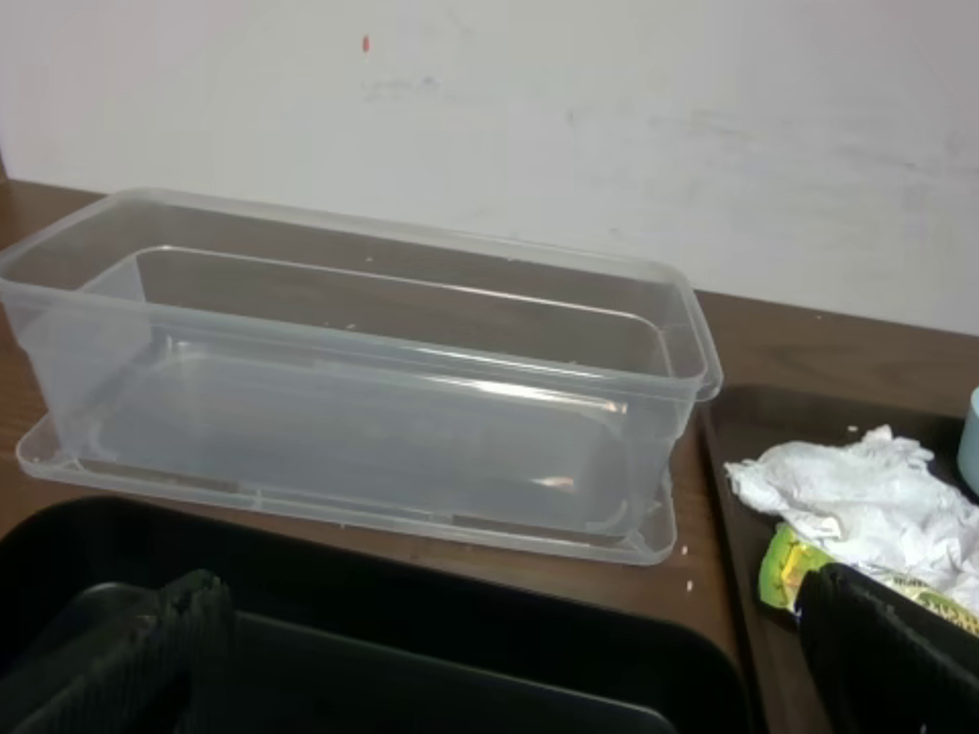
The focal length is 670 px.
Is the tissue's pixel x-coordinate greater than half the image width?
yes
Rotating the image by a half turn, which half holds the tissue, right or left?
left
